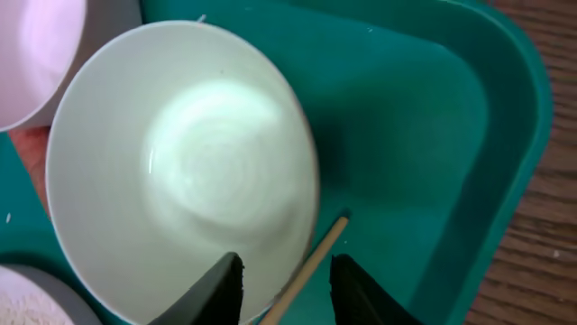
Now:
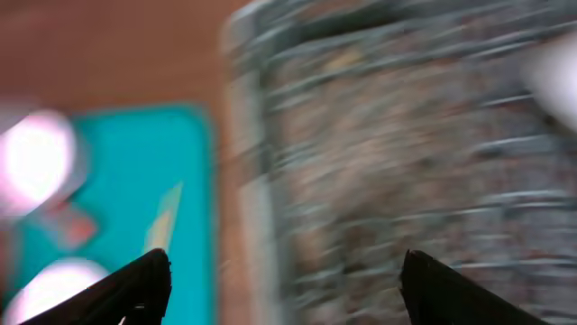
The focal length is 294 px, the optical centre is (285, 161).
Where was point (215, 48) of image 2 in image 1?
out of view
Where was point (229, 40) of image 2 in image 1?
out of view
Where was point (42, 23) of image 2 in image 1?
out of view
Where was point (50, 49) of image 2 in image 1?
out of view
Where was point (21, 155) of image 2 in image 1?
out of view
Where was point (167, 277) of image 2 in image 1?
on the gripper
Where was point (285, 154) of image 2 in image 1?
out of view
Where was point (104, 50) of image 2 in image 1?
out of view
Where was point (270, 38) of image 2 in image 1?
out of view
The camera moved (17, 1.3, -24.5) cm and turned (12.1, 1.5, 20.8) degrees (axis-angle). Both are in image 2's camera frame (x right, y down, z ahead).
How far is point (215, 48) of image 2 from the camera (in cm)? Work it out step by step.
Same point in image 1: out of view, so can't triangulate
Estimated depth ≈ 38.5 cm
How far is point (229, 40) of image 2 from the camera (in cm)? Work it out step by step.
Same point in image 1: out of view, so can't triangulate
Estimated depth ≈ 38.1 cm
